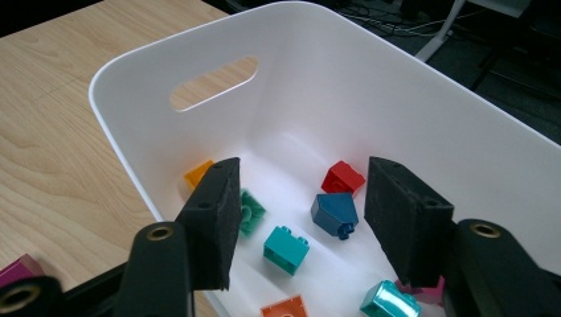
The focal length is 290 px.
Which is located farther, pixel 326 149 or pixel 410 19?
pixel 410 19

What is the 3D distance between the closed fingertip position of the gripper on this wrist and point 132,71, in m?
0.134

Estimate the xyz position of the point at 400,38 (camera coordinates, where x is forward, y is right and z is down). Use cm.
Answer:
(164.9, 69.8, -69.7)

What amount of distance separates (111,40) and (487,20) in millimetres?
1895

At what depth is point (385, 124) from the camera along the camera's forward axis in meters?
0.226

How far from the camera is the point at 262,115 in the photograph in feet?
0.961

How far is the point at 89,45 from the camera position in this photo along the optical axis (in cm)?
40.6

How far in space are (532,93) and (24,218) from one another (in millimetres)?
1944

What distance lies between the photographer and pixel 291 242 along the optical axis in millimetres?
225

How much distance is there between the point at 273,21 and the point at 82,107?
0.258m

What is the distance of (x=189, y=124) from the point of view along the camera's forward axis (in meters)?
0.238

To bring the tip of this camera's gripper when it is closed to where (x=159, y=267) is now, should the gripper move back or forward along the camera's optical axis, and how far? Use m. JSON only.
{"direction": "back", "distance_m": 0.055}

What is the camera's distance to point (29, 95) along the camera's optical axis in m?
0.341

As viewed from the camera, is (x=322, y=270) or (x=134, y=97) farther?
(x=322, y=270)

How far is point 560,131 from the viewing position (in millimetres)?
1288

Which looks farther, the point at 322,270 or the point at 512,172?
the point at 322,270

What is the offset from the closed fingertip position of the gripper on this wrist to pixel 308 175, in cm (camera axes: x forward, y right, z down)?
(18.4, 2.1, 0.8)

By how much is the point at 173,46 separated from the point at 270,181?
15.4 centimetres

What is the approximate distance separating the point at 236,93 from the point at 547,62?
2.032 metres

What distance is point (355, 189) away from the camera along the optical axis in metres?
0.254

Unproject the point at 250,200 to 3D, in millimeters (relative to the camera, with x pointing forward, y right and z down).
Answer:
(260, -26, 37)

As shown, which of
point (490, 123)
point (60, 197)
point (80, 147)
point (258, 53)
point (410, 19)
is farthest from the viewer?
point (410, 19)

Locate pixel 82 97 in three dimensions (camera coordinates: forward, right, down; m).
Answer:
(0.347, -0.239, -0.076)

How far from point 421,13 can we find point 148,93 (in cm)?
202.3

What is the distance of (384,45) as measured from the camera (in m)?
0.196

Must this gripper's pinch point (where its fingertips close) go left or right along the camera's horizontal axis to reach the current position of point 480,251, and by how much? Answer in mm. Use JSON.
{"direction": "right", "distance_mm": 31}

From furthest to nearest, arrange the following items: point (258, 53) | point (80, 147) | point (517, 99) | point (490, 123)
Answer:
point (517, 99) → point (80, 147) → point (258, 53) → point (490, 123)
